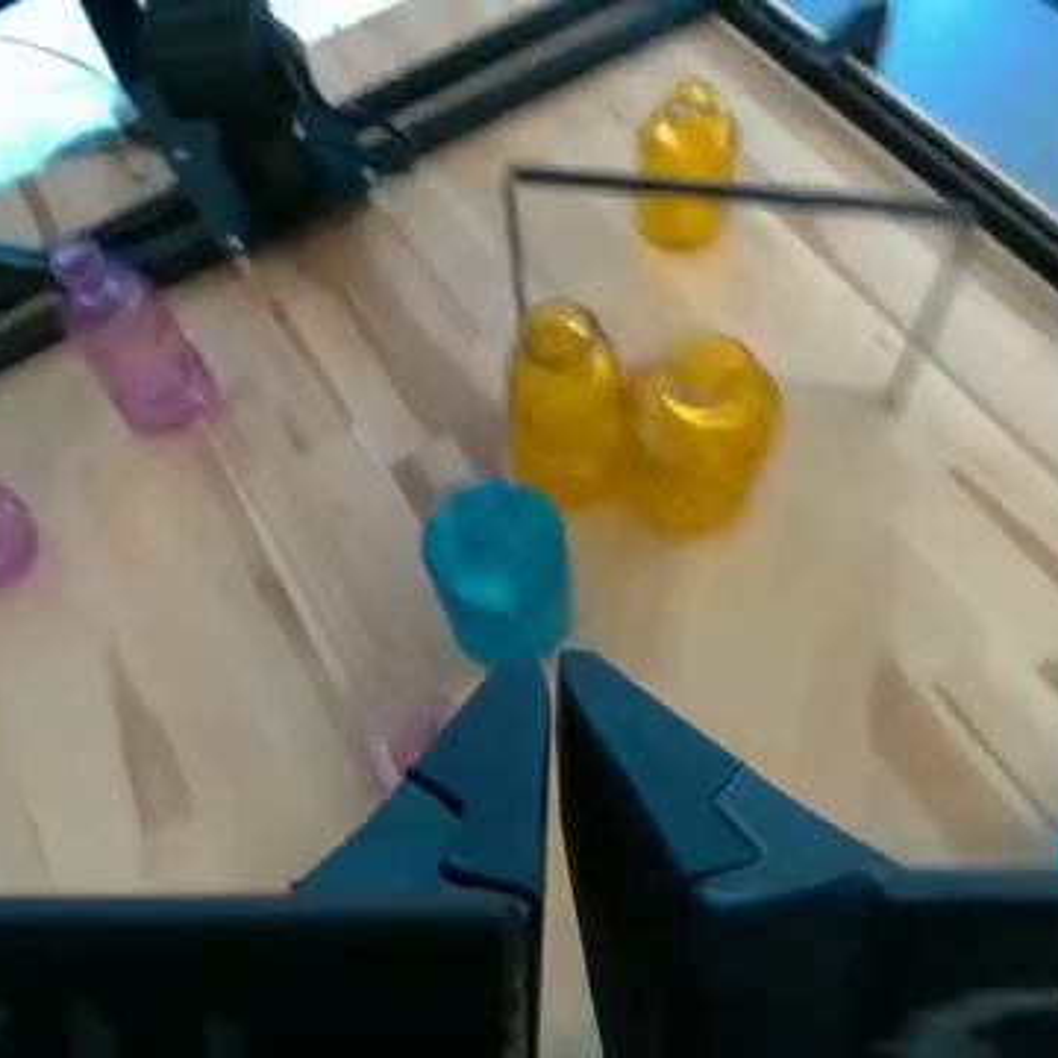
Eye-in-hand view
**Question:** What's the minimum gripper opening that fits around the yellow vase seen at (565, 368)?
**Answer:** around 2.0 in

